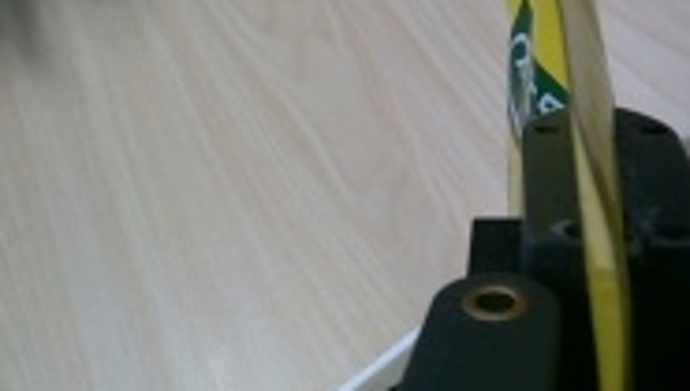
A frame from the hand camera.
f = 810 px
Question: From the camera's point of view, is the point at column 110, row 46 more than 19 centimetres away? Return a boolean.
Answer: True

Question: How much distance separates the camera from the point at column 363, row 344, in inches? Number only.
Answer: 12.1

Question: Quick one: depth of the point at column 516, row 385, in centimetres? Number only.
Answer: 6.1

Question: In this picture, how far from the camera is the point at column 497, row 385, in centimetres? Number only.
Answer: 6.1

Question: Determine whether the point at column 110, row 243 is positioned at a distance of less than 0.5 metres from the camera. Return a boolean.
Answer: True

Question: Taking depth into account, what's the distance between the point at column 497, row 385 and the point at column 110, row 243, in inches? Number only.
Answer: 13.4

